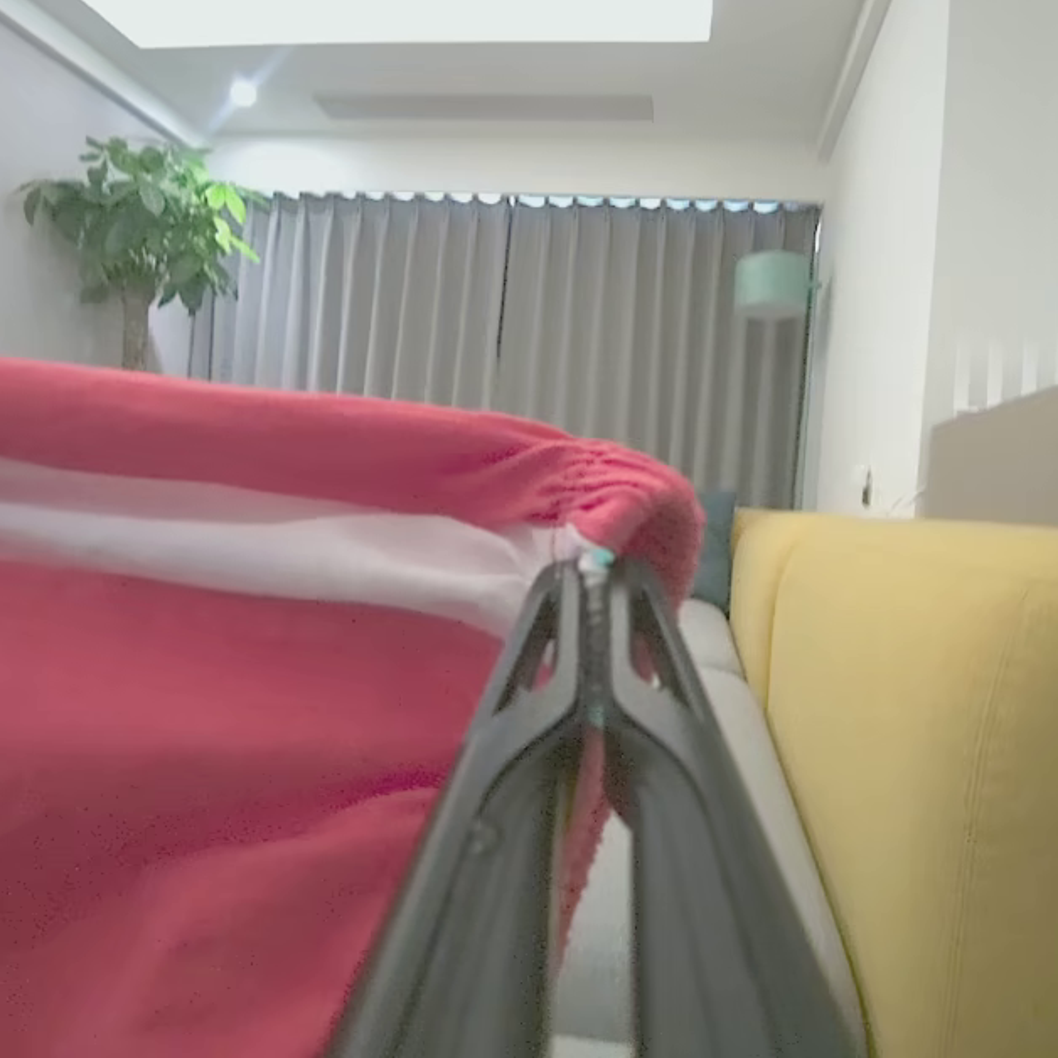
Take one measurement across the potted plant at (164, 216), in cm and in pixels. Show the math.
Real size ≈ 66.4 cm
Opposite edges: (80, 278), (216, 179)
Size in the image = √((216 - 80)² + (278 - 179)²) = 168 px
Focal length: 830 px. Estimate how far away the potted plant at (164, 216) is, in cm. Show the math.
Distance from the camera = focal length × real size / size in the image = 830 × 66.4 / 168 = 328.0 cm
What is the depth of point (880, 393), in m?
2.307
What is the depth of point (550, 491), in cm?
12.0
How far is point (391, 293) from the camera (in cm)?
401.9
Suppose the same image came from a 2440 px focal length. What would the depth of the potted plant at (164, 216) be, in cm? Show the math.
Distance from the camera = focal length × real size / size in the image = 2440 × 66.4 / 168 = 964.4 cm
